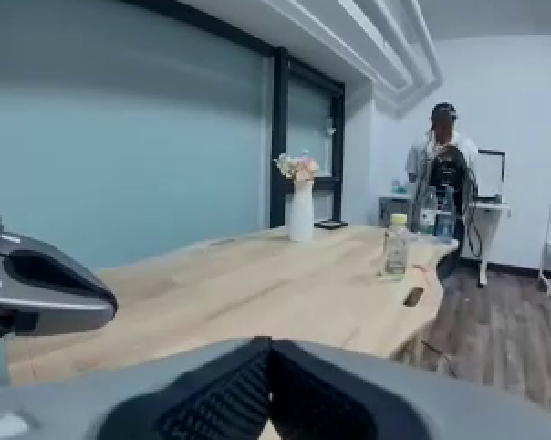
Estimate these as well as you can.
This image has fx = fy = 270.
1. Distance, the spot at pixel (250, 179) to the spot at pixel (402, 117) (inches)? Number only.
98.3
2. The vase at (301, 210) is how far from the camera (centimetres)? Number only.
107.2
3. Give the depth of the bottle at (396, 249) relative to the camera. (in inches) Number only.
27.5
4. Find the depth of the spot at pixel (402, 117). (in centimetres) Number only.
318.6
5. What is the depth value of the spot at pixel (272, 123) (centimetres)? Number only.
175.5
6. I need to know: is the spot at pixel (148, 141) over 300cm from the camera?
no
